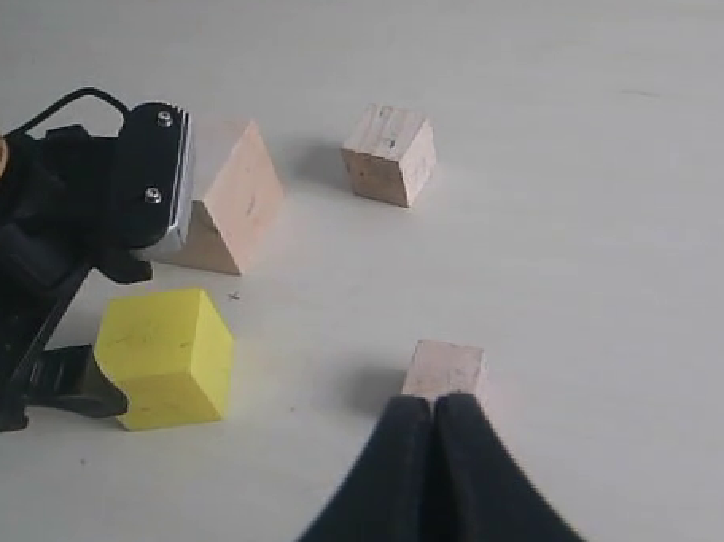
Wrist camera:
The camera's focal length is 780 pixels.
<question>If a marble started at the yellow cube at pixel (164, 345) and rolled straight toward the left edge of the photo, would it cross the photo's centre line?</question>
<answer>No</answer>
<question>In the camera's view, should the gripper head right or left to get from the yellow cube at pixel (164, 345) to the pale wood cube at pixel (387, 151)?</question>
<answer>Right</answer>
